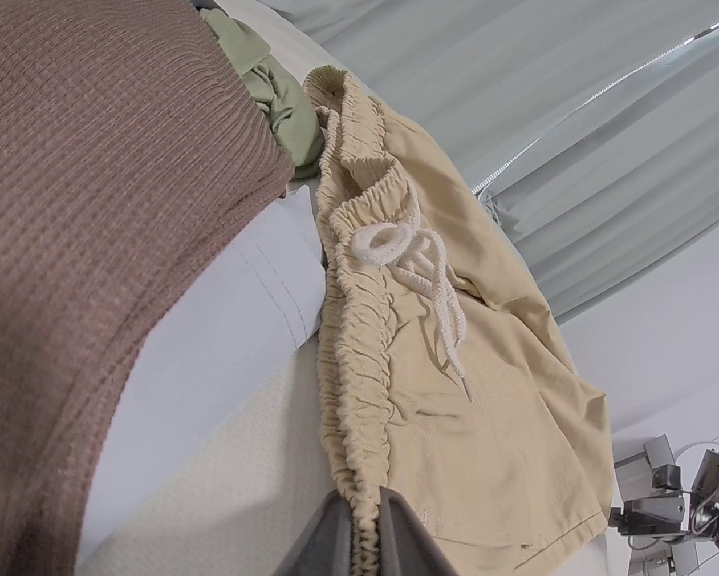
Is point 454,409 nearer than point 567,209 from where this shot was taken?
Yes

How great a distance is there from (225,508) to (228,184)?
78 mm

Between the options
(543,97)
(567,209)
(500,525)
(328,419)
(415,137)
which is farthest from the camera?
(567,209)

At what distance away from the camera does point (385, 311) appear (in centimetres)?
11.9

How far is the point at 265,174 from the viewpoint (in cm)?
8.8

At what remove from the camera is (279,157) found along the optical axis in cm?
10.3

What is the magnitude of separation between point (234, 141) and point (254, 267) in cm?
3.6

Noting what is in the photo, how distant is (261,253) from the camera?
0.078 meters

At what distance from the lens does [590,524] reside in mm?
143

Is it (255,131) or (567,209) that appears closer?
(255,131)

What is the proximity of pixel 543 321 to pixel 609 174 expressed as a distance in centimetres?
148.9

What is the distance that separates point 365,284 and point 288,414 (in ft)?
0.182

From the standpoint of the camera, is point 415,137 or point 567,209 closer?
point 415,137

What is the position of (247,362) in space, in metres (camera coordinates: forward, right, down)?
(0.072, -0.029, 0.019)

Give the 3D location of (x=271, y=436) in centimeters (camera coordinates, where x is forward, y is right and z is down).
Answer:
(7.4, -2.5, 4.1)

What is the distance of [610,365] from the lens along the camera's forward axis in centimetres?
166.2

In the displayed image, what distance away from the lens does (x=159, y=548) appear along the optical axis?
3.9 cm

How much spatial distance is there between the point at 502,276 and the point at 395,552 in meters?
0.186

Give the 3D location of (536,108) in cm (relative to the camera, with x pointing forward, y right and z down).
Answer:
(99.2, 68.4, -73.0)

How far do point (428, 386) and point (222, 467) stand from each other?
92 millimetres

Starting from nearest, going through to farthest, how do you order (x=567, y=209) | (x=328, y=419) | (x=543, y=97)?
1. (x=328, y=419)
2. (x=543, y=97)
3. (x=567, y=209)

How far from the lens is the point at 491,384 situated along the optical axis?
0.192 metres

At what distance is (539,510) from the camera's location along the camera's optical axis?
0.474 ft
